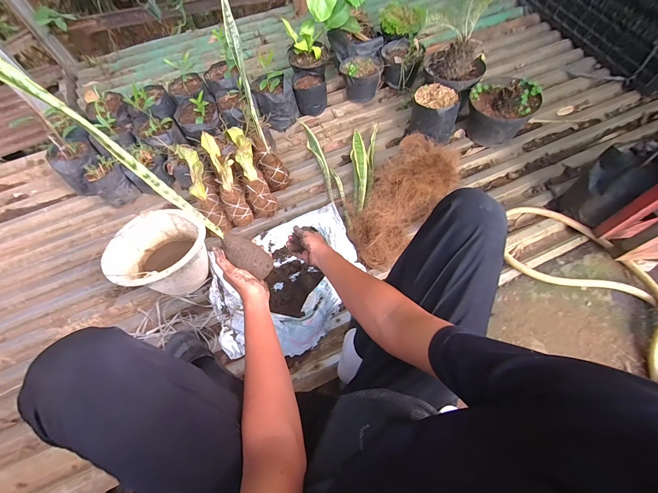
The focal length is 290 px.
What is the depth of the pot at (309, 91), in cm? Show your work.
Opposite edges: (309, 72), (309, 116)
Real span ≈ 18.0 cm
Apparent span = 116 - 72 = 44 px
Distance = focal length * real span / apparent span = 290 * 18.0 / 44 = 118.6 cm
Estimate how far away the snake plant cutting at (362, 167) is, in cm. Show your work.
Opposite edges: (376, 124), (357, 211)
Real span ≈ 31.9 cm
Apparent span = sqrt((376 - 357)^2 + (211 - 124)^2) = 89 px
Distance = focal length * real span / apparent span = 290 * 31.9 / 89 = 103.9 cm
